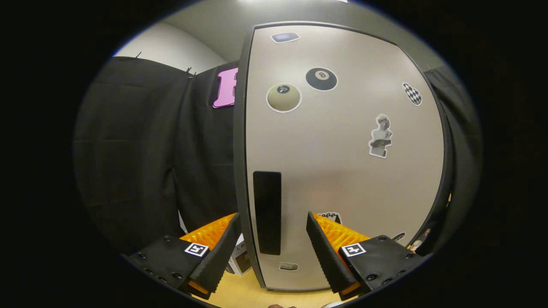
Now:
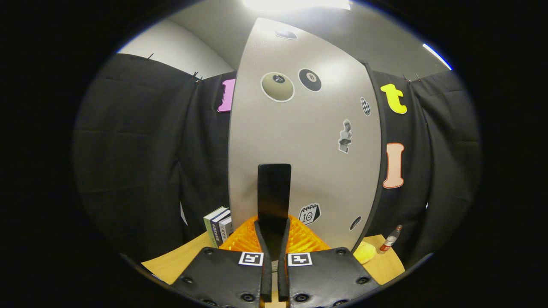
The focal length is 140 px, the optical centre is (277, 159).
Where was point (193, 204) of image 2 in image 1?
[192, 215]
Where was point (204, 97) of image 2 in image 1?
[198, 94]
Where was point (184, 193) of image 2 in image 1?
[182, 201]
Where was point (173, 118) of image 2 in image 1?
[165, 122]
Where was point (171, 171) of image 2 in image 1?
[166, 178]
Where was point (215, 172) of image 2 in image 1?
[213, 179]
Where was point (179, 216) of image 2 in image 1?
[179, 228]
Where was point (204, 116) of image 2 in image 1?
[198, 115]
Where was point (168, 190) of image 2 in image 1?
[164, 198]
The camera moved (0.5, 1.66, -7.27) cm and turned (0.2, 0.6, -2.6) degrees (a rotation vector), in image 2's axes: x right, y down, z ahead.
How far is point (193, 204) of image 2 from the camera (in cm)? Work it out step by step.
Match in image 1: (192, 215)
Lens distortion: too large to triangulate
Estimated depth ≈ 68.7 cm
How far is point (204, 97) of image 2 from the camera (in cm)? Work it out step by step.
Match in image 1: (198, 94)
Lens distortion: too large to triangulate
Estimated depth ≈ 70.1 cm
